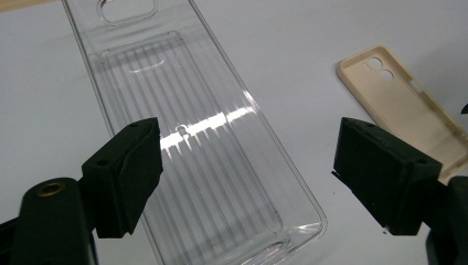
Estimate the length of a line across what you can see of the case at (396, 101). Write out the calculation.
Real span ≈ 17.4 cm
Edges: (353, 56), (462, 170)
Span in the image = √((462 - 353)² + (170 - 56)²) = 158 px
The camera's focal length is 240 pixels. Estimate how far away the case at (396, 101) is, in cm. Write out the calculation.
Distance = focal length · real span / span in the image = 240 · 17.4 / 158 = 26.4 cm
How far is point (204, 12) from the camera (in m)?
0.303
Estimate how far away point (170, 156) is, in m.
0.226
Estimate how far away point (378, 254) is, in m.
0.217
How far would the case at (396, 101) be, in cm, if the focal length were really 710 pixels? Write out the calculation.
Distance = focal length · real span / span in the image = 710 · 17.4 / 158 = 78.2 cm
